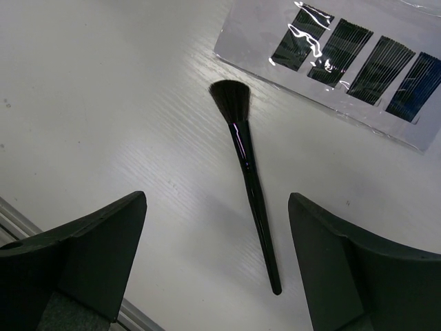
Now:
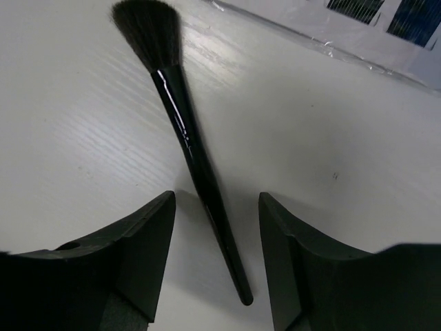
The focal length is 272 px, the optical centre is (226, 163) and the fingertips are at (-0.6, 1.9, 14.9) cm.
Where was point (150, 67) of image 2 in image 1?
[229, 121]
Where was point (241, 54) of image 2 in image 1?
[287, 116]
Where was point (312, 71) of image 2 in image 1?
[335, 131]
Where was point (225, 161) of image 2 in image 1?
[270, 185]
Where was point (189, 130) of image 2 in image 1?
[249, 162]
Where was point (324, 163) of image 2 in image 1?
[340, 193]
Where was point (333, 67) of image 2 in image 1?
[350, 130]
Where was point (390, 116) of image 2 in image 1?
[388, 165]
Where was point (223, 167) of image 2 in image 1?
[268, 189]
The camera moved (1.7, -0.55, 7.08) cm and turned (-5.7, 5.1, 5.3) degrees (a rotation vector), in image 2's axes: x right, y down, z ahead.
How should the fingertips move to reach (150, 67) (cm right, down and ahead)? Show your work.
Match in image 1: (229, 121)
Lens distortion: small
Corrected for the turn = (229, 121) rotated by (5.7, -5.1, -5.3) degrees = (199, 94)
Disparity in x = 199 − 150 = 49 px
Pixels from centre = 199 − 226 = -27 px
Depth = (focal length × move right − pixels from centre × move ahead) ÷ disparity = (272 × 1.7 − (-27) × 7.08) ÷ 49 = (462.4 − (-191.16)) ÷ 49 = 653.56 ÷ 49 = 13.3 cm
Right of the camera = (x − centre x) × depth ÷ focal length = (150 − 226) × 13.3 ÷ 272 = -3.7 cm
Down from the camera = (y − centre y) × depth ÷ focal length = (67 − 163) × 13.3 ÷ 272 = -4.7 cm
Offset = (right, down, depth) − fingertips = (-3.7, -4.7, 13.3) − (-0.6, 1.9, 14.9) = (-3.1, -6.6, -1.6) cm
Would closing now pinch that exact spot? no
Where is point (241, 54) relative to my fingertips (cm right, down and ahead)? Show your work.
Match in image 1: (287, 116)
Lens distortion: small
Corrected for the turn = (287, 116) rotated by (5.7, -5.1, -5.3) degrees = (257, 84)
Disparity in y = 84 − 54 = 30 px
Pixels from centre = 84 − 163 = -79 px
Depth = (focal length × move down − pixels from centre × move ahead) ÷ disparity = (272 × (-0.55) − (-79) × 7.08) ÷ 30 = (-149.6 − (-559.32)) ÷ 30 = 409.72 ÷ 30 = 13.7 cm
Right of the camera = (x − centre x) × depth ÷ focal length = (241 − 226) × 13.7 ÷ 272 = 0.8 cm
Down from the camera = (y − centre y) × depth ÷ focal length = (54 − 163) × 13.7 ÷ 272 = -5.5 cm
Offset = (right, down, depth) − fingertips = (0.8, -5.5, 13.7) − (-0.6, 1.9, 14.9) = (1.4, -7.4, -1.2) cm
Would closing now pinch that exact spot? no
